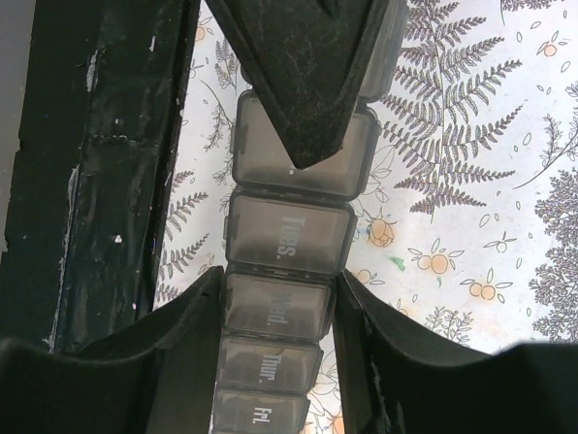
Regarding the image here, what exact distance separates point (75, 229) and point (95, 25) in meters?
0.157

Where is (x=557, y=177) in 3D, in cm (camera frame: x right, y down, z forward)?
(17.5, -2.6, 25.0)

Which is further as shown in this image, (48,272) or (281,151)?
(48,272)

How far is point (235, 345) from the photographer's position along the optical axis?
0.134 meters

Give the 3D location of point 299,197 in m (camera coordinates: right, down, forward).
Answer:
(0.003, -0.006, 0.117)

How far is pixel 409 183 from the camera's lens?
261 mm

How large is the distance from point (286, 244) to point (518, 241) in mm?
201

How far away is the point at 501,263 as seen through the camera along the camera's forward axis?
253mm

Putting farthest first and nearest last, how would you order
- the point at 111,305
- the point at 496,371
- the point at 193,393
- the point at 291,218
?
the point at 111,305 > the point at 291,218 > the point at 193,393 > the point at 496,371

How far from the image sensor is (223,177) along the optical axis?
0.904 ft

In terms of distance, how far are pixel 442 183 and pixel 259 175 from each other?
0.183 metres

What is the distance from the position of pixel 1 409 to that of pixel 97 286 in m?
0.284

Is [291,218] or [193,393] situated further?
[291,218]

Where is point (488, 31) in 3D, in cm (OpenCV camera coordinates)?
(13.2, -12.3, 25.6)

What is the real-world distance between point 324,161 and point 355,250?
0.528 ft

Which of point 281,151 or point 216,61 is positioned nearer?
point 281,151

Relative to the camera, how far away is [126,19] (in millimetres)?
288

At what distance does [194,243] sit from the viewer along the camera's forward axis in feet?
0.911

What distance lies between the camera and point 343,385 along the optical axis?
11.9cm

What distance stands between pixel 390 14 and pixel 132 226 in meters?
0.243

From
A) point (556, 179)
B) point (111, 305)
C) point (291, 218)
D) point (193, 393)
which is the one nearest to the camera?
point (193, 393)

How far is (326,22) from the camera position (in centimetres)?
8.5

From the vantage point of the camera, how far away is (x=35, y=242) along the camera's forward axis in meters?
0.292
